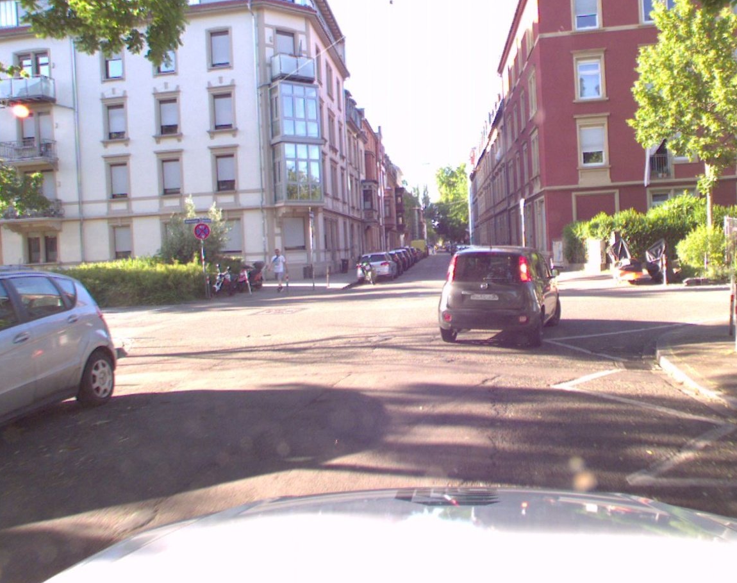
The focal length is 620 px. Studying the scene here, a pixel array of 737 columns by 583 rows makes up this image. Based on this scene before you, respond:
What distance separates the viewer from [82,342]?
7147 millimetres

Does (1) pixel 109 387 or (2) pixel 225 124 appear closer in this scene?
(1) pixel 109 387

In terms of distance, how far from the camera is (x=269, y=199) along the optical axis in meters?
33.3

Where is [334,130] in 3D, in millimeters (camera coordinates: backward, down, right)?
(-41551, -10689, -2119)

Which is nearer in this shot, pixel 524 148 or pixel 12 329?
pixel 12 329

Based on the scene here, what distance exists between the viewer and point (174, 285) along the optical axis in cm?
2331

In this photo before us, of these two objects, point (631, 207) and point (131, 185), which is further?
point (131, 185)

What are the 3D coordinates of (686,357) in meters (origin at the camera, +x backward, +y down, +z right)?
(-7.45, 0.82, 4.00)

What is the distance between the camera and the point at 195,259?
24.3m

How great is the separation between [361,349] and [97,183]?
31140 millimetres

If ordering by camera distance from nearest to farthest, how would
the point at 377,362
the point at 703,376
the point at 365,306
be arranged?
the point at 703,376 < the point at 377,362 < the point at 365,306

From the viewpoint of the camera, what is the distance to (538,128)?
3075 cm

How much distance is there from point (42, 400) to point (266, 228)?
89.8ft

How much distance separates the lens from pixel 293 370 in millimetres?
8285

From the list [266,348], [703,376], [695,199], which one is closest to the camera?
[703,376]

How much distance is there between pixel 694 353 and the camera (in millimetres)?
7655

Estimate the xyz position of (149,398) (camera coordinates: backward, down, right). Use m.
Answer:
(-7.43, 1.17, -2.42)

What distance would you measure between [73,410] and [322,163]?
31653 mm

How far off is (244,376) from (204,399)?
3.24ft

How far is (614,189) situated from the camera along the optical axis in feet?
93.1

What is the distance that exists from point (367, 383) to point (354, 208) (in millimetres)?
42887

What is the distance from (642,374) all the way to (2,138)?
130 ft

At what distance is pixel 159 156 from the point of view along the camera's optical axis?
34846 millimetres
